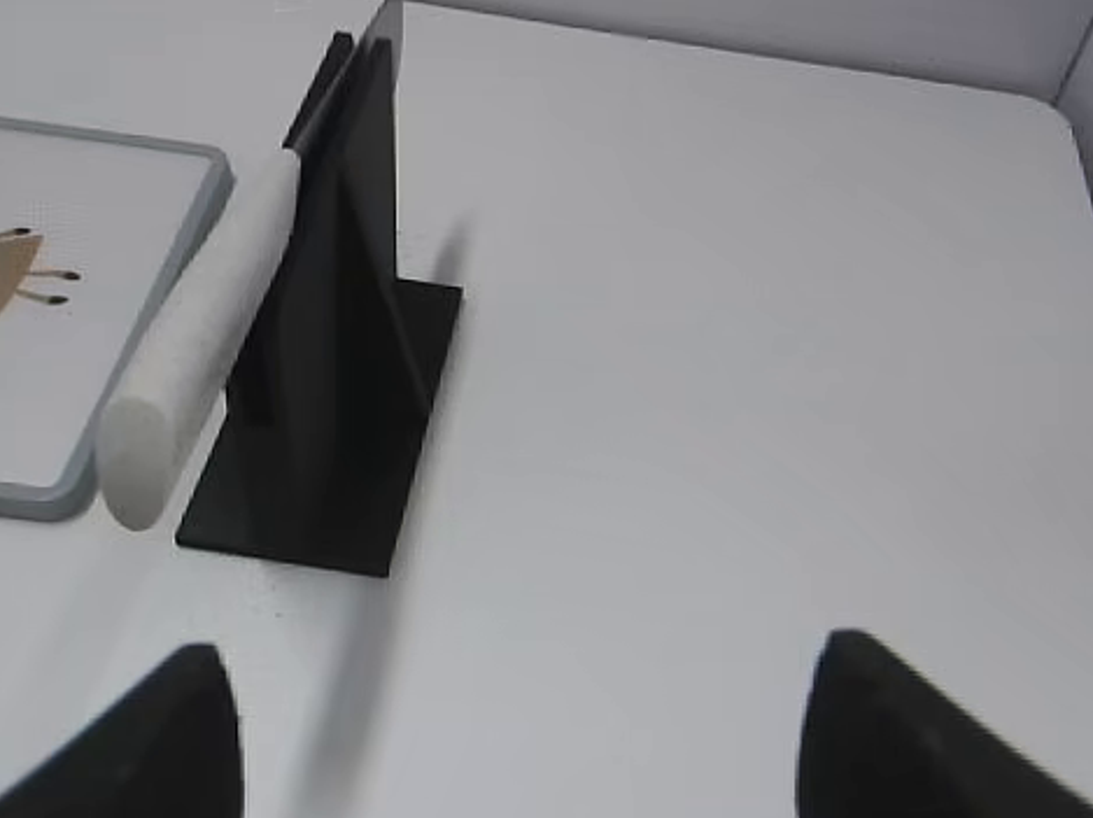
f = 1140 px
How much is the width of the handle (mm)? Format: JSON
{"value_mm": 21}
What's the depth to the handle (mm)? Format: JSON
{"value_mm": 263}
